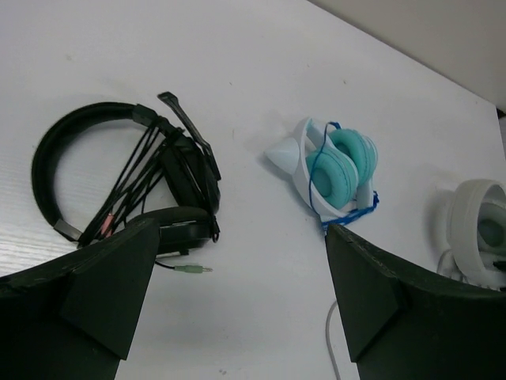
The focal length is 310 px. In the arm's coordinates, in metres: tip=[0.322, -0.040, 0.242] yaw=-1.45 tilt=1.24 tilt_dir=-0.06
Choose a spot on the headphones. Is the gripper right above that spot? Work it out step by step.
Headphones: at (183, 158)
Spot straight below the gripper: (153, 265)
Offset right in the image ≈ 0.007 m
Offset up in the image ≈ 0.102 m
Image right, in the arm's axes = (cos(yaw), sin(yaw)) = (cos(-1.45), sin(-1.45)) = (0.121, -0.993)
Image up, in the arm's axes = (-sin(yaw), cos(yaw)) = (0.993, 0.121)
Move = offset right × image right + offset up × image up = 0.007 × (0.121, -0.993) + 0.102 × (0.993, 0.121) = (0.102, 0.005) m
New position = tip + move = (0.322, -0.040) + (0.102, 0.005) = (0.424, -0.035) m
Length of the move = √(0.102² + 0.005²) = 0.102 m
Lined up (within 0.02 m)? 0.102 ≥ 0.02, so no
